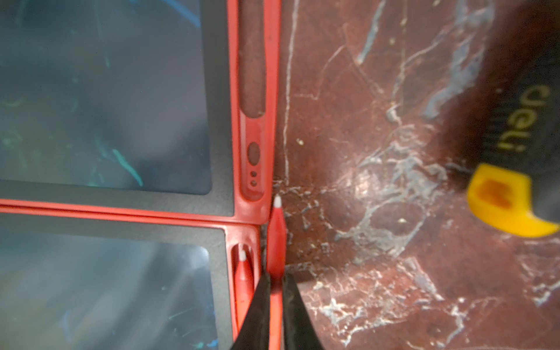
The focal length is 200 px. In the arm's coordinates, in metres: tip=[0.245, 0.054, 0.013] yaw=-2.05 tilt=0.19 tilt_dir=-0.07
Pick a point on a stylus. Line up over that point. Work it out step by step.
Stylus: pixel (243, 274)
Going straight down, the gripper lands at: (276, 284)
Gap right in the image ≈ -0.015 m
Gap up in the image ≈ 0.005 m
Image right, in the arm's axes = (cos(yaw), sin(yaw)) = (cos(-2.05), sin(-2.05)) = (-0.461, -0.887)
Image up, in the arm's axes = (-sin(yaw), cos(yaw)) = (0.887, -0.461)
Move = gap right × image right + gap up × image up = -0.015 × (-0.461, -0.887) + 0.005 × (0.887, -0.461) = (0.011, 0.011) m
Target = tip + move = (0.245, 0.054) + (0.011, 0.011) = (0.256, 0.065) m
Distance to move = √(0.011² + 0.011²) = 0.016 m
Lined up before moving (within 0.02 m)? 0.016 < 0.02, so yes
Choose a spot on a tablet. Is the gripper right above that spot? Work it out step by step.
Tablet: pixel (123, 122)
Going straight down, the gripper lands at: (276, 284)
Gap right in the image ≈ -0.059 m
Gap up in the image ≈ 0.071 m
Image right, in the arm's axes = (cos(yaw), sin(yaw)) = (cos(-2.05), sin(-2.05)) = (-0.461, -0.887)
Image up, in the arm's axes = (-sin(yaw), cos(yaw)) = (0.887, -0.461)
Move = gap right × image right + gap up × image up = -0.059 × (-0.461, -0.887) + 0.071 × (0.887, -0.461) = (0.090, 0.020) m
Target = tip + move = (0.245, 0.054) + (0.090, 0.020) = (0.335, 0.074) m
Distance to move = √(0.090² + 0.020²) = 0.092 m
Lined up (within 0.02 m)? 0.092 ≥ 0.02, so no
